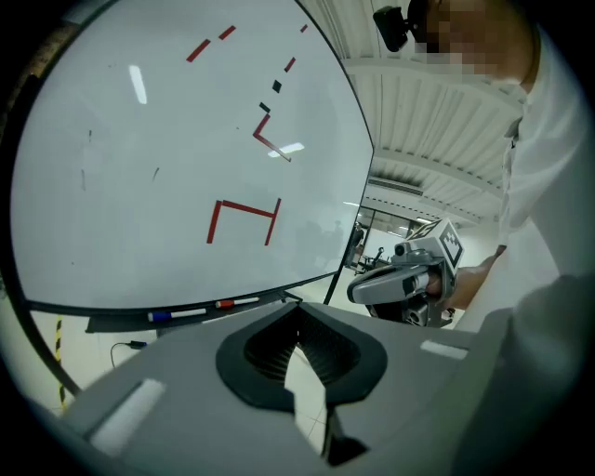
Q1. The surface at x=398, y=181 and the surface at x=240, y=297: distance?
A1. 3.885 meters

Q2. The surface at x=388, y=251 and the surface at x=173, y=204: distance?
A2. 5.198 meters

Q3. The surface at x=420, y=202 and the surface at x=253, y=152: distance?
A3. 4.429 meters

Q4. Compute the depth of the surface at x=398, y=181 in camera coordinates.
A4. 2.846 meters

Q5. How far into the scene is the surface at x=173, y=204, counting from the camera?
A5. 0.169 meters

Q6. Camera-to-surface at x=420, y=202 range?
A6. 3.015 meters

